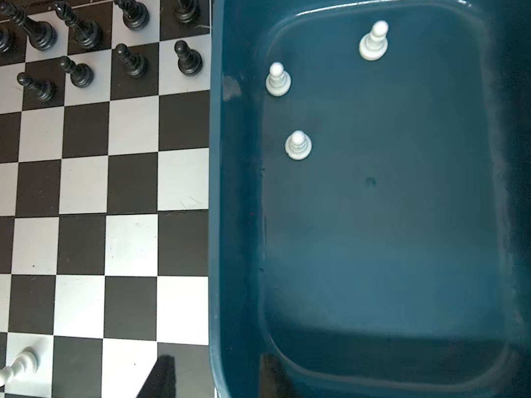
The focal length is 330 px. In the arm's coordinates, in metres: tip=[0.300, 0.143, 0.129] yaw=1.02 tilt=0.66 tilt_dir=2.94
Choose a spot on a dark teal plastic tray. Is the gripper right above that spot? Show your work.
Dark teal plastic tray: pixel (449, 264)
Going straight down, the gripper lands at: (260, 301)
Gap right in the image: about 0.105 m
Gap up in the image: about 0.021 m
Image right, in the arm's axes = (cos(yaw), sin(yaw)) = (cos(1.02), sin(1.02)) = (0.523, 0.852)
Image up, in the arm's axes = (-sin(yaw), cos(yaw)) = (-0.852, 0.523)
Move = gap right * image right + gap up * image up = 0.105 * (0.523, 0.852) + 0.021 * (-0.852, 0.523) = (0.037, 0.100) m
Goal = tip + move = (0.300, 0.143) + (0.037, 0.100) = (0.337, 0.243) m
Distance to move = sqrt(0.037^2 + 0.100^2) = 0.107 m
Lined up (within 0.02 m)? 0.107 >= 0.02, so no
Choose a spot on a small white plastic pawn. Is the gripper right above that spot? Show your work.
Small white plastic pawn: pixel (373, 45)
Going straight down, the gripper lands at: (260, 301)
Gap right in the image: about 0.073 m
Gap up in the image: about 0.141 m
Image right, in the arm's axes = (cos(yaw), sin(yaw)) = (cos(1.02), sin(1.02)) = (0.523, 0.852)
Image up, in the arm's axes = (-sin(yaw), cos(yaw)) = (-0.852, 0.523)
Move = gap right * image right + gap up * image up = 0.073 * (0.523, 0.852) + 0.141 * (-0.852, 0.523) = (-0.082, 0.136) m
Goal = tip + move = (0.300, 0.143) + (-0.082, 0.136) = (0.218, 0.279) m
Distance to move = sqrt((-0.082)^2 + 0.136^2) = 0.159 m
Lined up (within 0.02 m)? 0.159 >= 0.02, so no
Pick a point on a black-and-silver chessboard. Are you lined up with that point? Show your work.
Black-and-silver chessboard: pixel (31, 211)
Going straight down, the gripper lands at: (260, 301)
Gap right in the image: about -0.153 m
Gap up in the image: about 0.053 m
Image right, in the arm's axes = (cos(yaw), sin(yaw)) = (cos(1.02), sin(1.02)) = (0.523, 0.852)
Image up, in the arm's axes = (-sin(yaw), cos(yaw)) = (-0.852, 0.523)
Move = gap right * image right + gap up * image up = -0.153 * (0.523, 0.852) + 0.053 * (-0.852, 0.523) = (-0.125, -0.103) m
Goal = tip + move = (0.300, 0.143) + (-0.125, -0.103) = (0.175, 0.040) m
Distance to move = sqrt((-0.125)^2 + (-0.103)^2) = 0.162 m
Lined up (within 0.02 m)? 0.162 >= 0.02, so no
